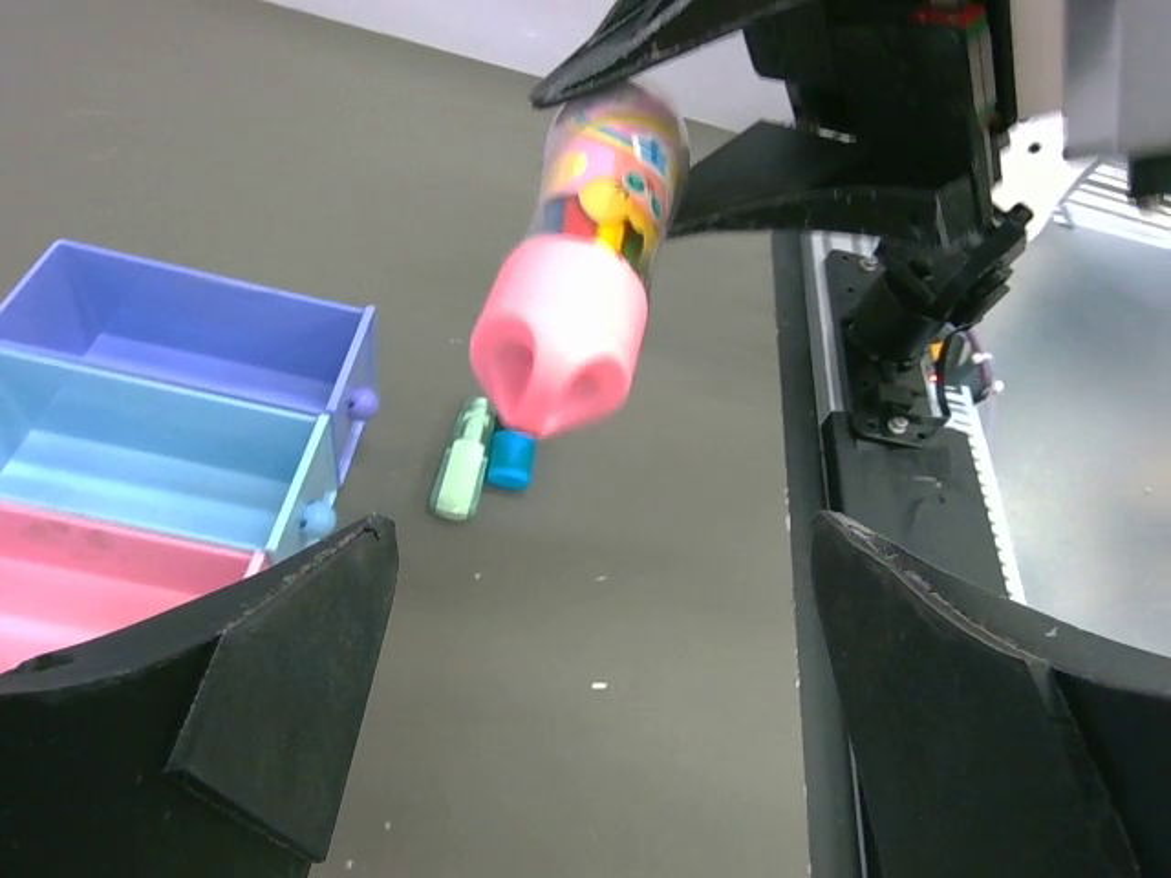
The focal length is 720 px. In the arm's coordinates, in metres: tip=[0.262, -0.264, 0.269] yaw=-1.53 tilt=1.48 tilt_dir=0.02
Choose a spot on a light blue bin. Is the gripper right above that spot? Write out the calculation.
Light blue bin: pixel (107, 447)
Where the gripper would land: (508, 764)
Gap right in the image ≈ -0.233 m
Gap up in the image ≈ 0.148 m
Image right, in the arm's axes = (cos(yaw), sin(yaw)) = (cos(-1.53), sin(-1.53)) = (0.041, -0.999)
Image up, in the arm's axes = (-sin(yaw), cos(yaw)) = (0.999, 0.041)
Move = gap right × image right + gap up × image up = -0.233 × (0.041, -0.999) + 0.148 × (0.999, 0.041) = (0.138, 0.239) m
New position = tip + move = (0.262, -0.264) + (0.138, 0.239) = (0.400, -0.025) m
Distance to move = √(0.138² + 0.239²) = 0.276 m
Lined up (within 0.02 m)? 0.276 ≥ 0.02, so no
